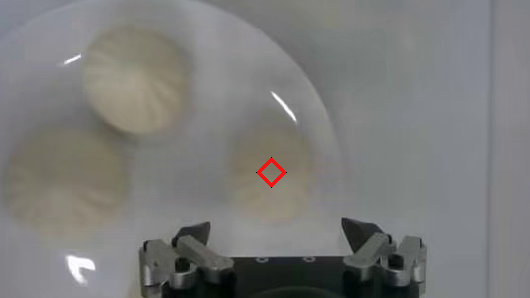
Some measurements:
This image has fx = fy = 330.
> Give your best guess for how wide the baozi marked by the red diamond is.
0.078 m
